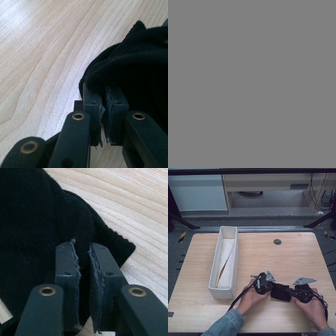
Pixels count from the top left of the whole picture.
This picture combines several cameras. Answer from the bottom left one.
<question>Can you tell how far pixel (152, 178) is from the camera? A rough figure will do.</question>
<answer>Maybe 17 centimeters.</answer>
<question>How far is pixel (143, 204) away from the cloth at pixel (28, 238)? A rough figure will do.</question>
<answer>Estimated: 10 centimeters.</answer>
<question>what is distance between pixel (160, 313) and pixel (83, 279)
A rough figure will do.</question>
<answer>They're about 4 centimeters apart.</answer>
<question>From the camera, how far is the cloth at pixel (28, 238)? A rough figure will do.</question>
<answer>Close to 9 centimeters.</answer>
<question>Okay, pixel (143, 204) versus pixel (4, 228): which one's closer to the camera?</question>
<answer>Going with pixel (4, 228).</answer>
<question>How far into the scene is pixel (89, 250), counting from the camera? A rough figure will do.</question>
<answer>9 centimeters from the camera.</answer>
